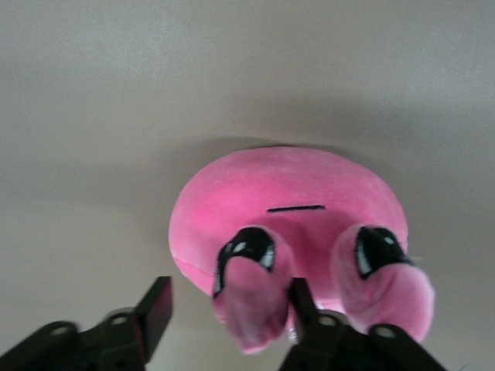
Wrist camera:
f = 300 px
Tell me the distance between the camera and the pink toy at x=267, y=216. Reply in plain English.
Depth: 0.186 m.
Does the direction the gripper faces take it within 0.03 m of the pink toy?
No.
